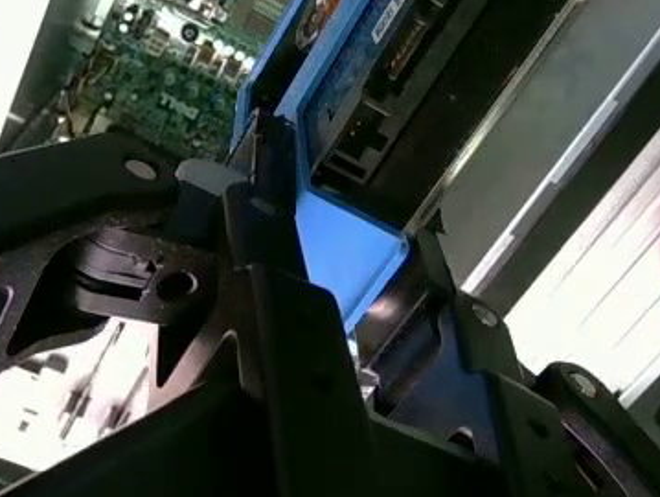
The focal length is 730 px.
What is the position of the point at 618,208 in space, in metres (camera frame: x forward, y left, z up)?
(0.543, -0.211, 0.029)

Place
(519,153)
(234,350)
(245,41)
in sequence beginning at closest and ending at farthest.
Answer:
(234,350) → (519,153) → (245,41)

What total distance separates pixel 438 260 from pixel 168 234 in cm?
5.7

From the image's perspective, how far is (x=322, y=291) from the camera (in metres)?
0.099

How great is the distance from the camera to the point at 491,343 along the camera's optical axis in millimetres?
120

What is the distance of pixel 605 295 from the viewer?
579 millimetres

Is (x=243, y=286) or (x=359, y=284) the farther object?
(x=359, y=284)

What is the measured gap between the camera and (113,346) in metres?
0.565

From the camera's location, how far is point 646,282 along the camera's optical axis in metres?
0.574

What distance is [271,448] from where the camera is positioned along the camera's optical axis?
2.88 inches

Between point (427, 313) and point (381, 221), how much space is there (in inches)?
0.88

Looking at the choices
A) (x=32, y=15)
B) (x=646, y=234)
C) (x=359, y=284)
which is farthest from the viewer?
(x=646, y=234)

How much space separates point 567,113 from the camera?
360 millimetres

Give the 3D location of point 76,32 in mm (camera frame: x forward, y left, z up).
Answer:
(411, 146, 124)

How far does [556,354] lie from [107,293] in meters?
0.553

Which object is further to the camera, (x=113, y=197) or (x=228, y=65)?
(x=228, y=65)

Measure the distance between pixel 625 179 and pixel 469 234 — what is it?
0.634 feet

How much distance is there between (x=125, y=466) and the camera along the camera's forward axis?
6.8 cm

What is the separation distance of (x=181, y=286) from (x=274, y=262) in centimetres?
1.7

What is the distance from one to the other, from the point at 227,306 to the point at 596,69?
0.309 meters

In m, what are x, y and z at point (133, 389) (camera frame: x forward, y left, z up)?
(0.595, 0.163, -0.117)

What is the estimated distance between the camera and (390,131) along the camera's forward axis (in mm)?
140

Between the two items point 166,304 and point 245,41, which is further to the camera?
point 245,41
